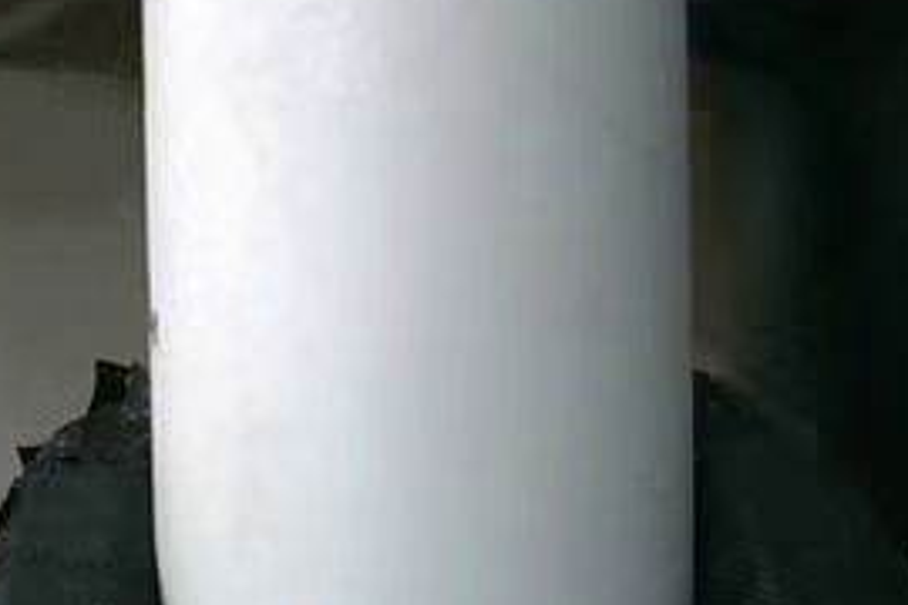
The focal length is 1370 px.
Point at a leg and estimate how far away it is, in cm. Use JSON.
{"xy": [411, 277], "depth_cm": 6.8}
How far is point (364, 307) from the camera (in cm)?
6.8
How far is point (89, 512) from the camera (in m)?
0.078
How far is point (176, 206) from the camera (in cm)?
7.4
